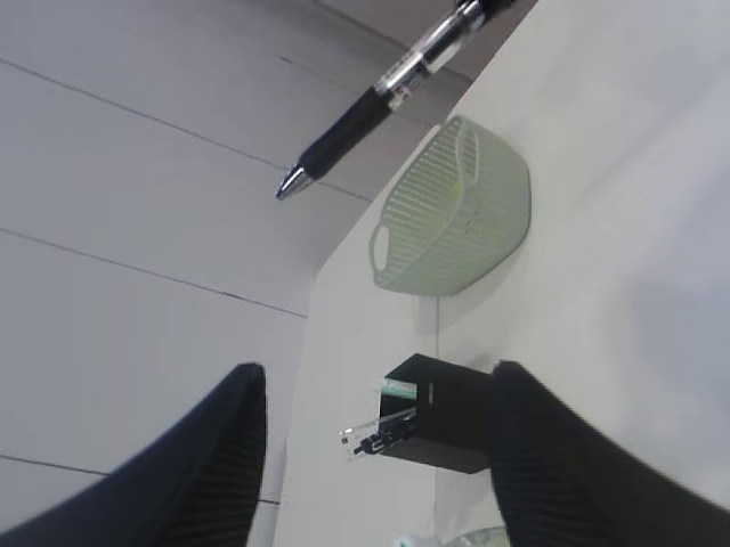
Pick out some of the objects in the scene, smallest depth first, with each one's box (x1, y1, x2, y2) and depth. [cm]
- black box: [380, 354, 490, 474]; 47.9 cm
- light green plastic basket: [370, 116, 530, 296]; 54.3 cm
- green white bottle: [380, 378, 417, 400]; 54.8 cm

